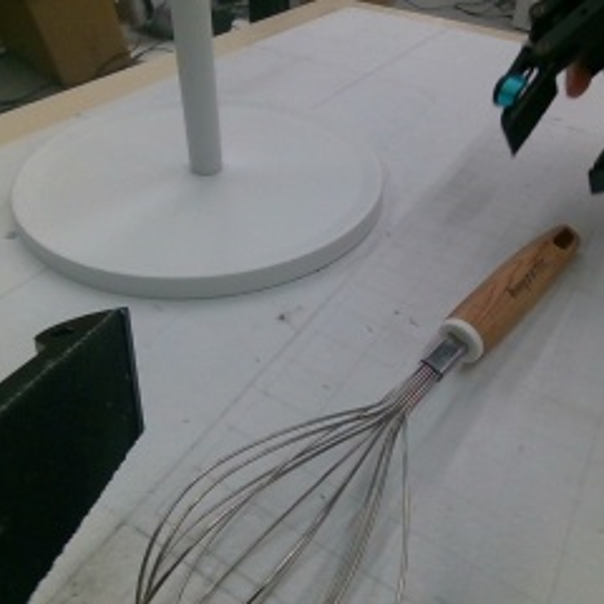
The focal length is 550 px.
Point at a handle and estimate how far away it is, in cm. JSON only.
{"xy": [507, 295], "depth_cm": 23.1}
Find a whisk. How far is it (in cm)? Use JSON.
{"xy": [232, 542], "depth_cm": 16.5}
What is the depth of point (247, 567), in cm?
16.0
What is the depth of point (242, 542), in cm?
16.6
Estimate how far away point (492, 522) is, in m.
0.176
